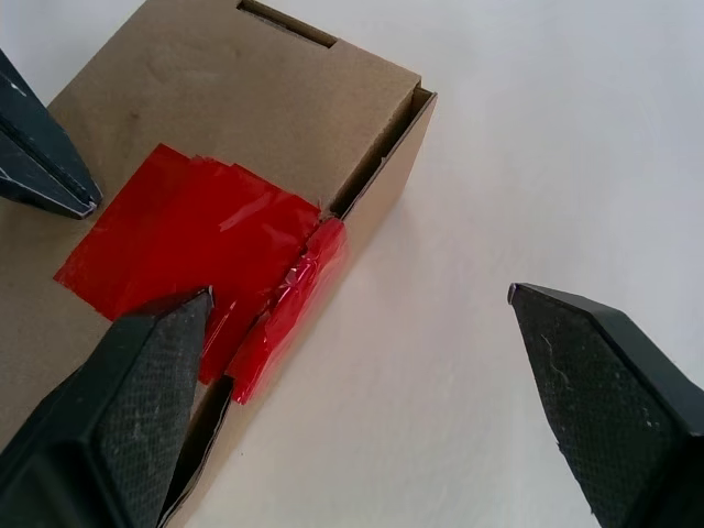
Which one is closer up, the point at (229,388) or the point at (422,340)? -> the point at (229,388)
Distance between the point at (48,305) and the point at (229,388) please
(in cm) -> about 5 centimetres
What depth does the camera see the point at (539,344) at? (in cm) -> about 9 centimetres
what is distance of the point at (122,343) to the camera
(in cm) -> about 7 centimetres
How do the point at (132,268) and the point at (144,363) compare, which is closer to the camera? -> the point at (144,363)
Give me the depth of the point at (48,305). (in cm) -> about 11 centimetres
